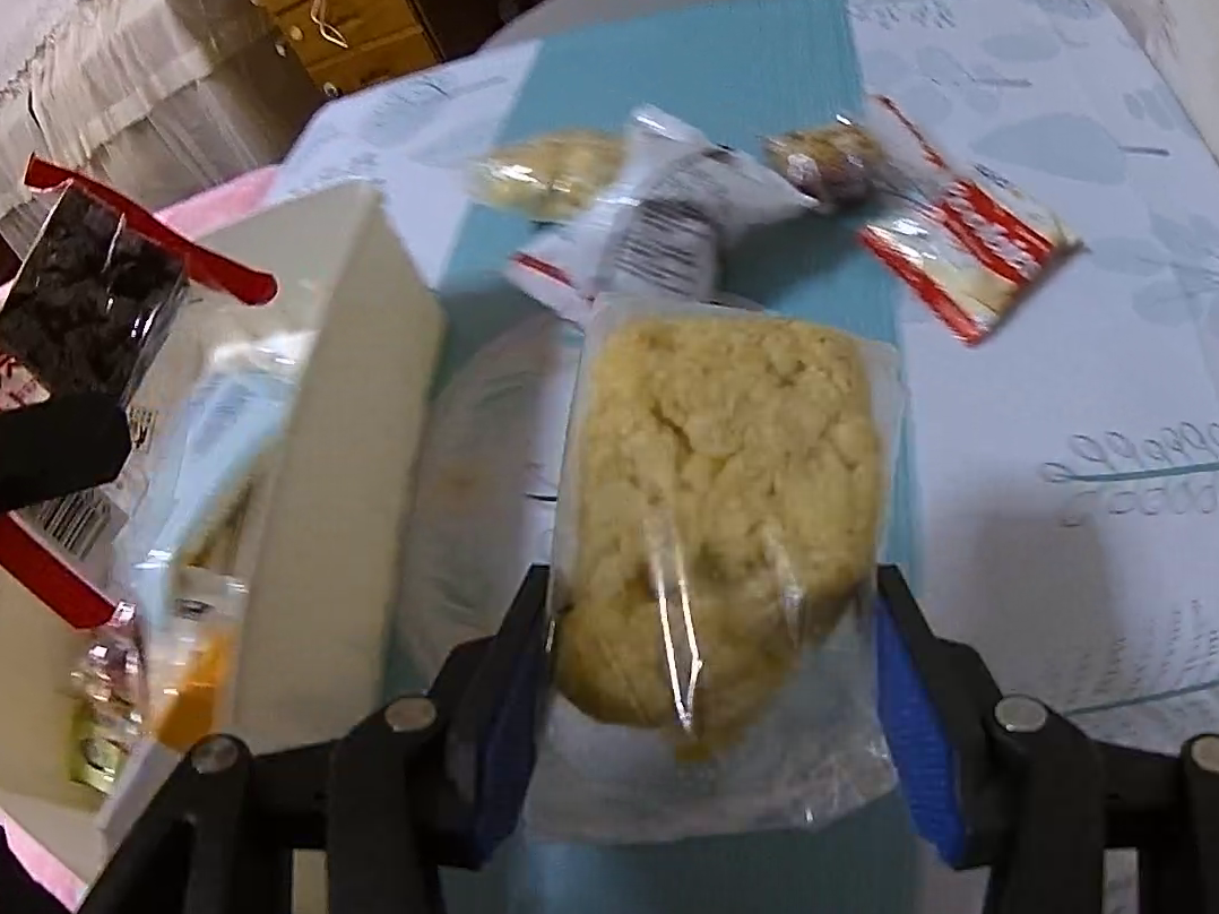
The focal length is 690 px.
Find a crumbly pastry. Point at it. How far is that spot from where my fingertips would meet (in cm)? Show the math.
Where the fingertips would meet: pixel (720, 590), depth ≈ 12.9 cm
Crumbly pastry: pixel (732, 466), depth ≈ 12.0 cm
Forward = object depth - fingertip depth = 12.0 - 12.9 = -0.9 cm
Right of the fingertips ≈ 0.2 cm
Down from the fingertips ≈ -2.5 cm
Total distance = sqrt(forward^2 + right^2 + down^2) = sqrt((-0.9)^2 + 0.2^2 + (-2.5)^2) = 2.7 cm
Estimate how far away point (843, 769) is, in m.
0.113
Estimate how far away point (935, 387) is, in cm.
26.2
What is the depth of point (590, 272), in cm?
27.1
